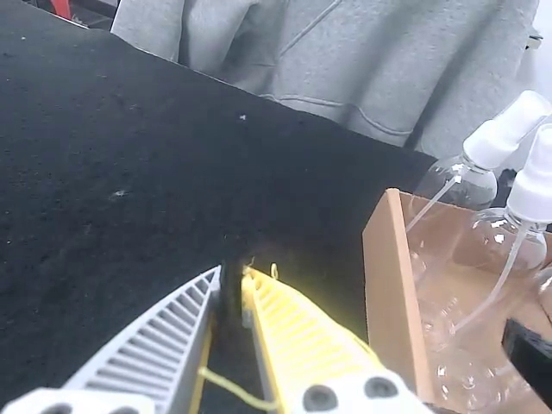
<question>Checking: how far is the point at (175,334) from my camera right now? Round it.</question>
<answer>10 centimetres</answer>
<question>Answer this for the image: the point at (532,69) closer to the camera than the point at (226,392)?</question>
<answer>no</answer>
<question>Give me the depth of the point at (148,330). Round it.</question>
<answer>10 centimetres</answer>
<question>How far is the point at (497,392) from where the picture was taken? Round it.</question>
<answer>24 centimetres</answer>
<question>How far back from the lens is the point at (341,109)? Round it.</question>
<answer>57 centimetres</answer>
